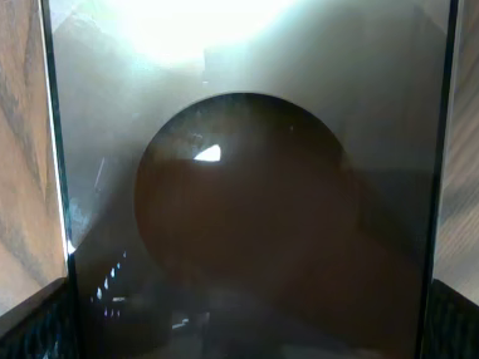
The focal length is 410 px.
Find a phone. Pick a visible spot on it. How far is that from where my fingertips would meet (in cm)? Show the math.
Where the fingertips would meet: at (252, 303), depth ≈ 9.5 cm
Phone: at (250, 50), depth ≈ 8.0 cm
Forward = object depth - fingertip depth = 8.0 - 9.5 = -1.5 cm
Right of the fingertips ≈ 0.0 cm
Down from the fingertips ≈ -5.5 cm
Straight-line distance = sqrt(forward^2 + right^2 + down^2) = sqrt((-1.5)^2 + 0.0^2 + (-5.5)^2) = 5.7 cm
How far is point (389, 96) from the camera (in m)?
0.081
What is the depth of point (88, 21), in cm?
7.9
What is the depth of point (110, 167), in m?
0.084
